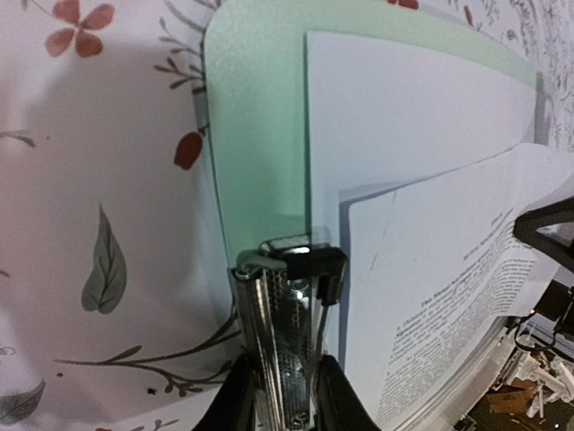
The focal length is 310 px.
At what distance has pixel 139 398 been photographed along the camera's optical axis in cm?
7.6

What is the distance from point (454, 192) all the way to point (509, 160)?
7.2 centimetres

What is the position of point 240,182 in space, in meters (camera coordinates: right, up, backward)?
(-0.010, 0.007, -0.071)

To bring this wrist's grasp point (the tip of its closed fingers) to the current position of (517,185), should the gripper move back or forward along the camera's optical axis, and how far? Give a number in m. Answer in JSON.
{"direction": "forward", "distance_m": 0.065}

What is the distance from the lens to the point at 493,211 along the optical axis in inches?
5.82

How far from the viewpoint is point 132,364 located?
7.1 cm

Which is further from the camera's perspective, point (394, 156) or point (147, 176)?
point (394, 156)

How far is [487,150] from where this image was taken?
12.8 cm

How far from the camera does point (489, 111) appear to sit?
123 millimetres

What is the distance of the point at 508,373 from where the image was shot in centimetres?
94.7

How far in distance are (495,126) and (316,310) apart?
133 mm

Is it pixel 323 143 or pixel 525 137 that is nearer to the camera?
pixel 323 143

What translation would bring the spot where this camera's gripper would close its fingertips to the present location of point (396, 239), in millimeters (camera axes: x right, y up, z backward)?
(38, 43, -8)

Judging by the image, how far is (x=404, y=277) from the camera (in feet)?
0.356

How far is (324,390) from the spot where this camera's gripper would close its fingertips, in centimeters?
2.2

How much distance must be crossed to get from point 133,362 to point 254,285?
0.140 ft

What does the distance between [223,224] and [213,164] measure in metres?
0.015

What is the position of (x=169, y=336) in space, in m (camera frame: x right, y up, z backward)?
(-0.031, -0.034, -0.075)

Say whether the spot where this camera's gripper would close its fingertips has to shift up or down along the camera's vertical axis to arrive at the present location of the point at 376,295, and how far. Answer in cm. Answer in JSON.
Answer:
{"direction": "up", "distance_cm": 2.3}

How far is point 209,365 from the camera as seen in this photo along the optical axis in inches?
3.36

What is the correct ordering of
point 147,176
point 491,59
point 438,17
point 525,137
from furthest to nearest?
point 525,137 > point 491,59 > point 438,17 > point 147,176

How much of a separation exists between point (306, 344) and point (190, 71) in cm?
7.8

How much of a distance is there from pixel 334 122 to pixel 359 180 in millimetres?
19

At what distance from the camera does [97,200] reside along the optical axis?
0.056 meters

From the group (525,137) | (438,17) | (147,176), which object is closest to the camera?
(147,176)

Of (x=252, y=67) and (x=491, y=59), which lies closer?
(x=252, y=67)

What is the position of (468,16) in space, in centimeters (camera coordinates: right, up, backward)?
(8.0, 8.5, -9.8)
